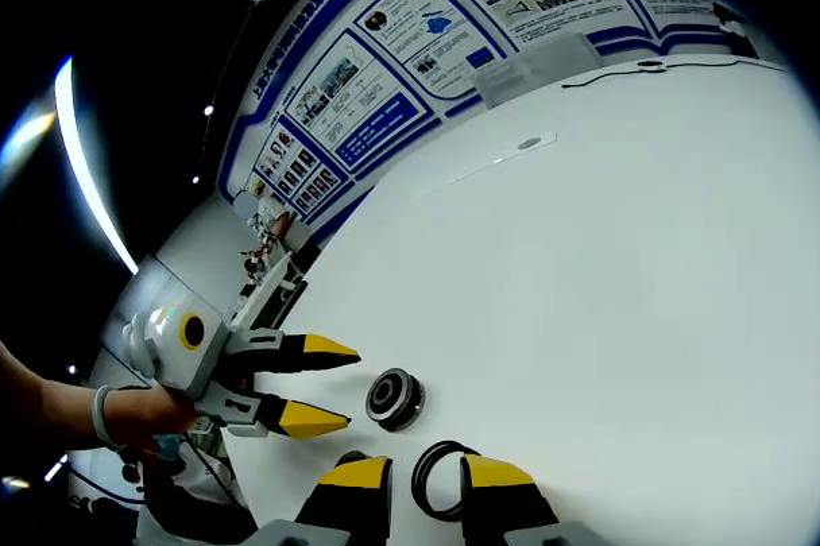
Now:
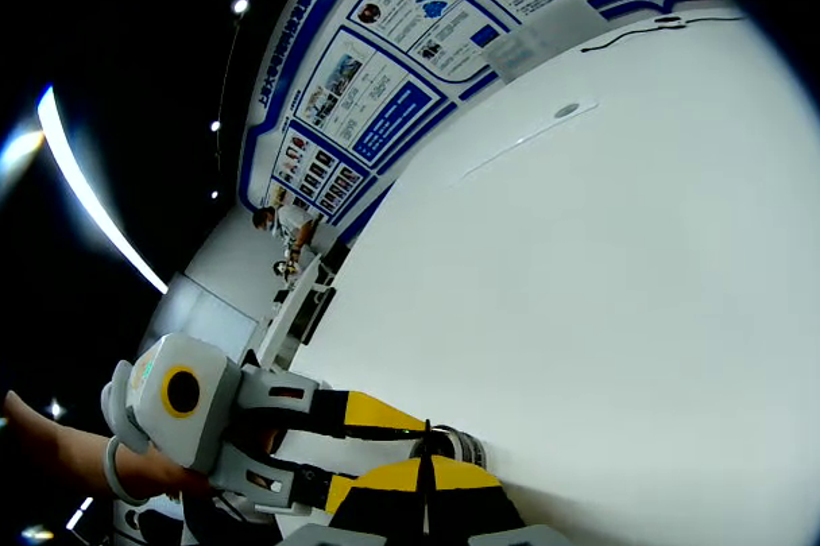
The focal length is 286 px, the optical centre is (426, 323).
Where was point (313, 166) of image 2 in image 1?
[294, 164]
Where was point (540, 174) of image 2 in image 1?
[495, 194]
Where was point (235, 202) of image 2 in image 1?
[213, 190]
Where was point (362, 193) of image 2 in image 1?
[338, 196]
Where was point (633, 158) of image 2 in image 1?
[569, 184]
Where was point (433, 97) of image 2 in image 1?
[420, 111]
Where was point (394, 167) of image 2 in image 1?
[372, 175]
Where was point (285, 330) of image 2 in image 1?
[252, 319]
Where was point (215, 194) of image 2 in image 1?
[196, 179]
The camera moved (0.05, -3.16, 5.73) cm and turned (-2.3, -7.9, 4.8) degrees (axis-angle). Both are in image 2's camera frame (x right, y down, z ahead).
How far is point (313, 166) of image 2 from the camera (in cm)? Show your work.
Same point in image 1: (294, 164)
Lens distortion: too large to triangulate
Depth ≈ 261.9 cm
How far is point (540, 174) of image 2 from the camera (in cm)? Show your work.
Same point in image 1: (495, 194)
Lens distortion: too large to triangulate
Depth ≈ 23.8 cm
